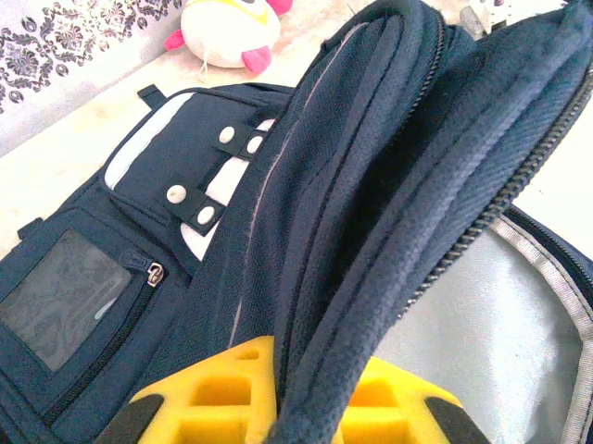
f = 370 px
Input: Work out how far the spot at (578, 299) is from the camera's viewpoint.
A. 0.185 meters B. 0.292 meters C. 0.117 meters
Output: A
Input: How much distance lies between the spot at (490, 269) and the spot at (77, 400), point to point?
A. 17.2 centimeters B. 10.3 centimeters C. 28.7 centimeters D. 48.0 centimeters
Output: C
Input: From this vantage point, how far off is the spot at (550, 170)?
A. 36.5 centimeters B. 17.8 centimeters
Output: A
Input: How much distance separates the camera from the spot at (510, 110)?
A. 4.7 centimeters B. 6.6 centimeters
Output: B
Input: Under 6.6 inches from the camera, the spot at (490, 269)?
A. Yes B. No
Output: B
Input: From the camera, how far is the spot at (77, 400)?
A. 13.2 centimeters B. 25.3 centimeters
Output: B
